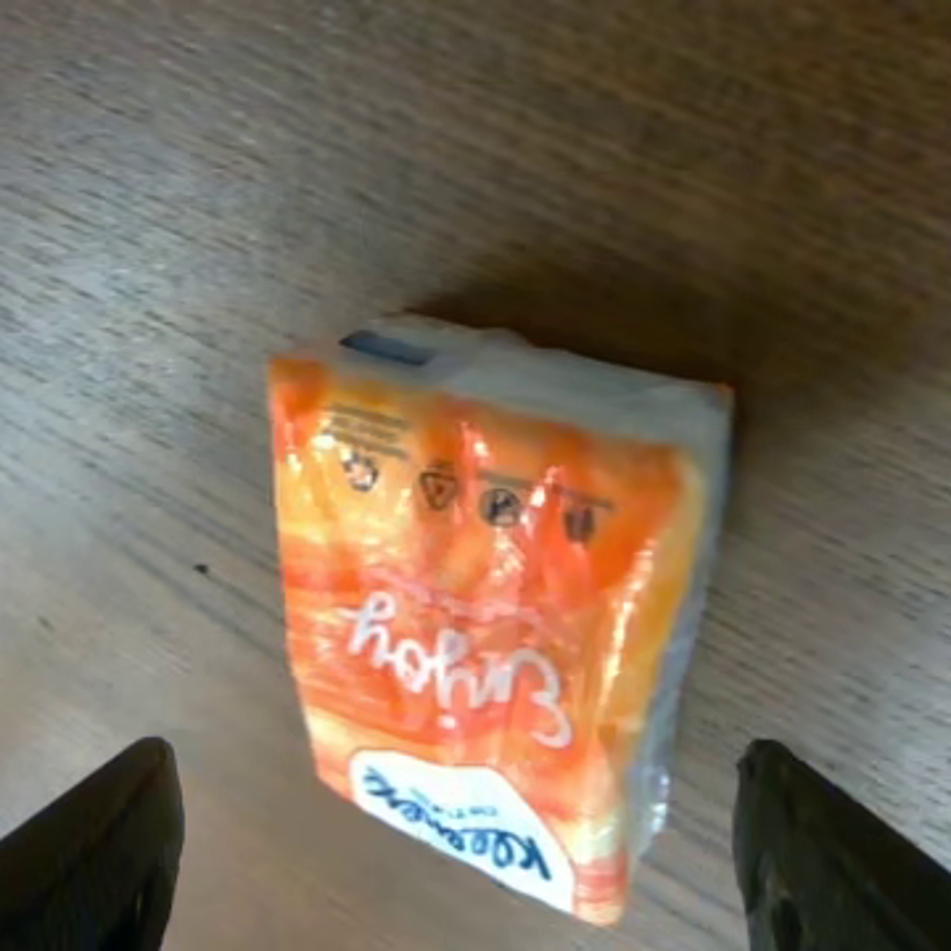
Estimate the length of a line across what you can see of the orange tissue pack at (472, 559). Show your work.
True size ≈ 6.6 cm
Opposite edges: (418, 838), (516, 340)
Apparent size = √((516 - 418)² + (838 - 340)²) = 508 px
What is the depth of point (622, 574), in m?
0.086
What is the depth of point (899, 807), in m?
0.118
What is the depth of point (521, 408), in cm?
9.0
